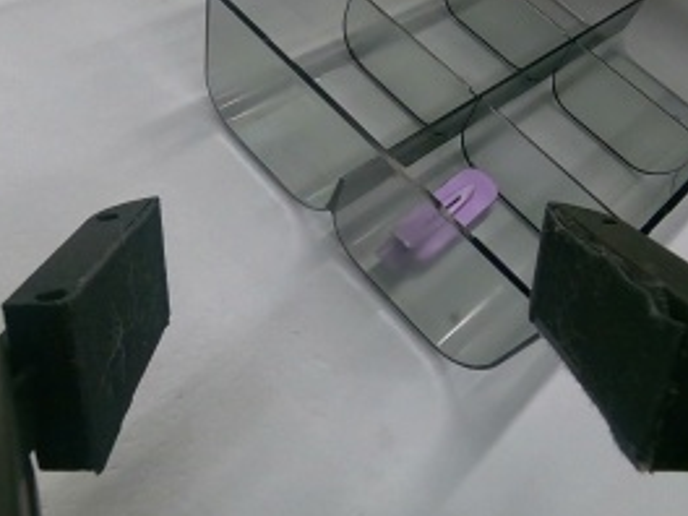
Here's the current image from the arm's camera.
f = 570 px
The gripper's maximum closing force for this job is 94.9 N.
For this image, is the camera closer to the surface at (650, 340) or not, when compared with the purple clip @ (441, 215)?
Yes

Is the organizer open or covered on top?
Open on top

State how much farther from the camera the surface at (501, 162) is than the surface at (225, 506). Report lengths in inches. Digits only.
3.0

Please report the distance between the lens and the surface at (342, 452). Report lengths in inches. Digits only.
5.5

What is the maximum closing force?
The maximum closing force is 94.9 N.

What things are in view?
Clear divided organizer, purple clip, white surface, two dark gripper fingers

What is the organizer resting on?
The organizer is resting on a white surface.

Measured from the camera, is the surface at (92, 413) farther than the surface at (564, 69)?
No

